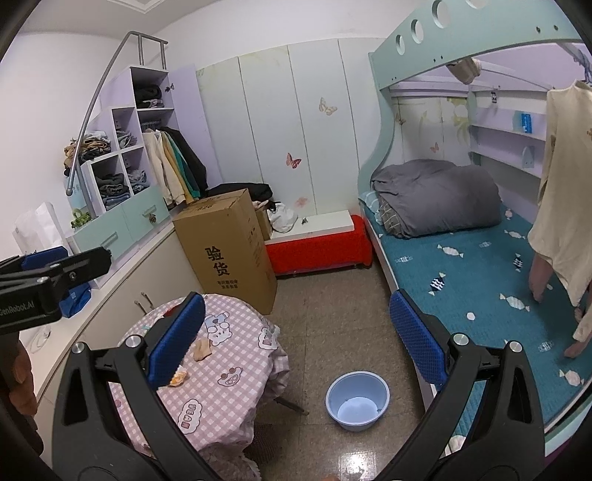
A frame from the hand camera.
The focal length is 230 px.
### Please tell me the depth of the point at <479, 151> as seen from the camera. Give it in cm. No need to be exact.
141 cm

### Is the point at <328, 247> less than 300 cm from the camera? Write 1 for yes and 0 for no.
1

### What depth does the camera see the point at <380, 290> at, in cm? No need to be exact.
150 cm

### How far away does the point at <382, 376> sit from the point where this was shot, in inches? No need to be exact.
36 in

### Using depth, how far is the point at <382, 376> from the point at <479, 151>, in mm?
1865 mm

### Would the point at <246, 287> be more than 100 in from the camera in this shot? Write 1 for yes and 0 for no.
0

